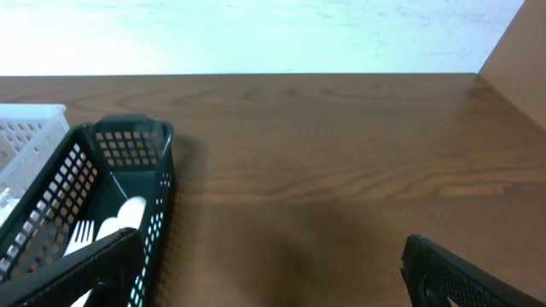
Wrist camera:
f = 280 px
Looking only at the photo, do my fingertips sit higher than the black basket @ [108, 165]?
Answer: No.
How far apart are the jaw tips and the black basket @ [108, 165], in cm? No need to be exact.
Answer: Looks like 38 cm.
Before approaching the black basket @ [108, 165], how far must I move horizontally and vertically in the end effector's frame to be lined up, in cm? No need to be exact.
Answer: It's 23 cm to the left and 11 cm down in the gripper's frame.
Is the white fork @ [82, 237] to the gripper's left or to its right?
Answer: I'm going with left.
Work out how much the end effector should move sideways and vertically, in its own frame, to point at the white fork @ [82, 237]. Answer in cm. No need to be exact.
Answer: In the gripper's own frame, pointing the fingers straight at the white fork @ [82, 237] calls for a shift of 22 cm to the left and 15 cm down.
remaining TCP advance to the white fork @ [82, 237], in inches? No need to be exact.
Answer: 7 in ahead.
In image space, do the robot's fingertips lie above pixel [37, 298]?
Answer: Yes.
